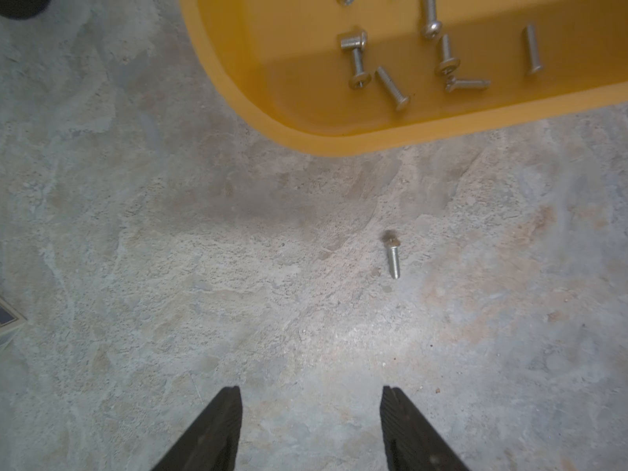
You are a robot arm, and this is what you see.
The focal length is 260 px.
- Estimate the distance that separates the desktop at (150, 253) and the point at (338, 66).
- About 15.0 cm apart.
- Which one is more distant from the lens: the desktop at (150, 253) or the point at (384, 59)?
- The desktop at (150, 253) sits farther back.
- The point at (338, 66) and the point at (199, 223): which one is nearer to the camera?
- Closer: the point at (338, 66)
